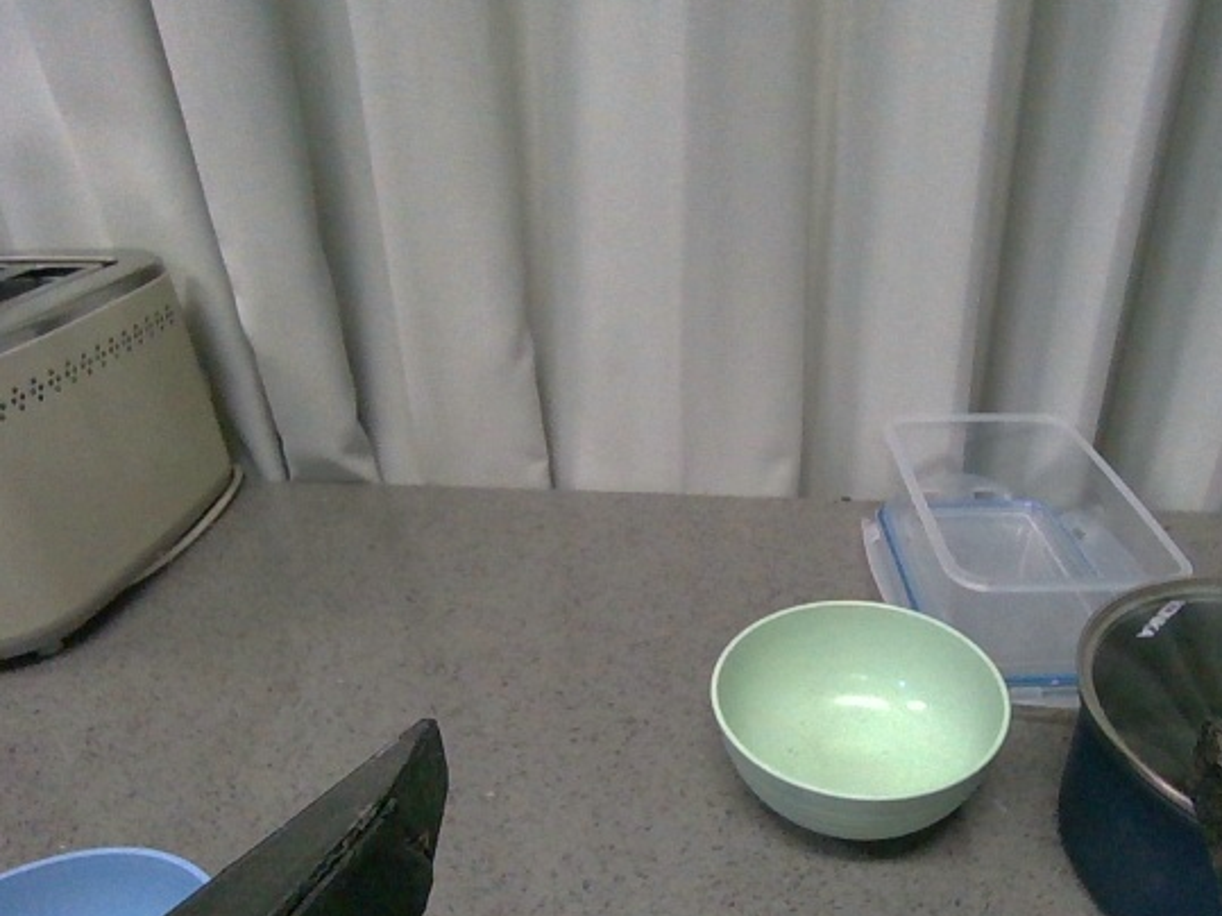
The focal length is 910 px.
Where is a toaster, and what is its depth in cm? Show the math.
Position in the image: (119, 472)
Edges: (121, 252), (121, 592)
Span in pixels = 592 - 252 = 340 px
Physical span ≈ 22.9 cm
Depth = focal length × physical span / span in pixels = 910 × 22.9 / 340 = 61.3 cm
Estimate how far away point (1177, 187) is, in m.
0.597
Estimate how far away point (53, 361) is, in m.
0.520
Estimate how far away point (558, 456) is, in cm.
71.0
